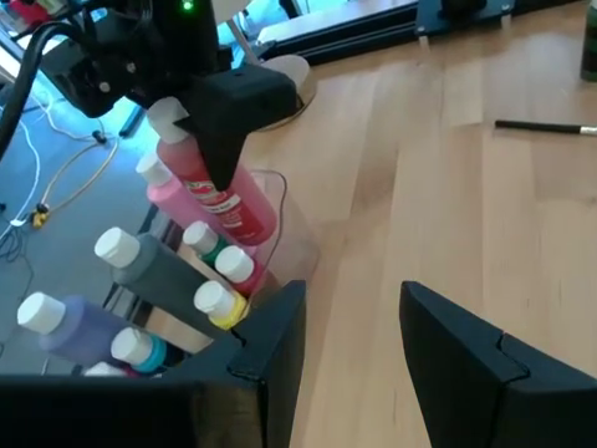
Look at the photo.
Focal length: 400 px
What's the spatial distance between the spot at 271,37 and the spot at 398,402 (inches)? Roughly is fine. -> 26 in
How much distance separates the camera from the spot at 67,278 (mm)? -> 2117 mm
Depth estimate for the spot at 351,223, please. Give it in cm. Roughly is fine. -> 45 cm
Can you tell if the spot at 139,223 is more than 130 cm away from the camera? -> Yes
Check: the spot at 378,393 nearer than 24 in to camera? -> Yes
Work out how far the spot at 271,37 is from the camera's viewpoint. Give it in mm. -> 750 mm
